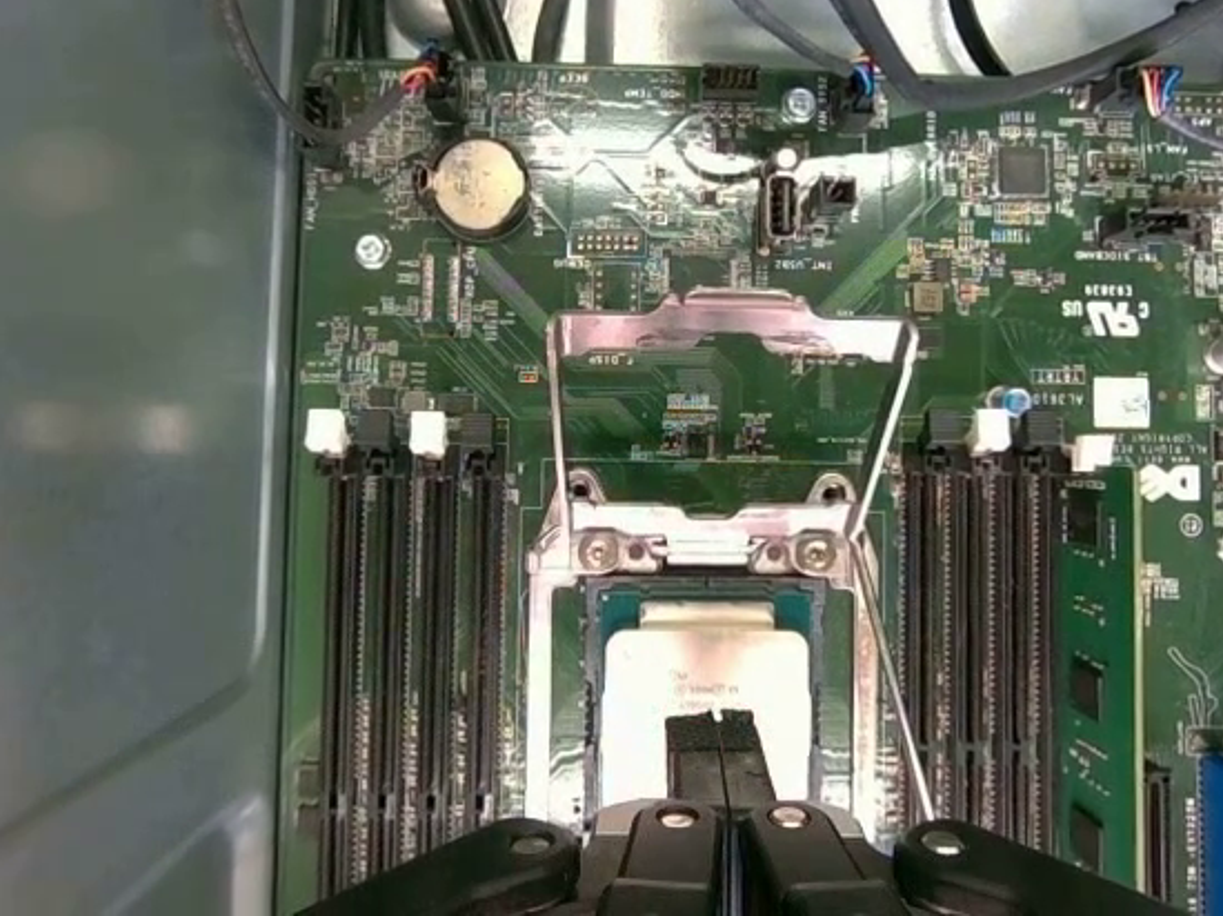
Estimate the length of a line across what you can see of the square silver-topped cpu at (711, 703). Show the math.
Physical size ≈ 4.4 cm
Endpoints: (601, 703), (812, 703)
Size in pixels = 812 - 601 = 211 px
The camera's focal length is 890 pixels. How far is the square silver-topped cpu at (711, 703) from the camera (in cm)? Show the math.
Distance from the camera = focal length · physical size / size in pixels = 890 · 4.4 / 211 = 18.6 cm
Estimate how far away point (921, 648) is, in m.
0.191
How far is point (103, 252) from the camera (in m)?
0.126
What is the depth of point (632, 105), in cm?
19.9
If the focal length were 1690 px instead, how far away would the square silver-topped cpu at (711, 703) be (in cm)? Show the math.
Distance from the camera = focal length · physical size / size in pixels = 1690 · 4.4 / 211 = 35.2 cm
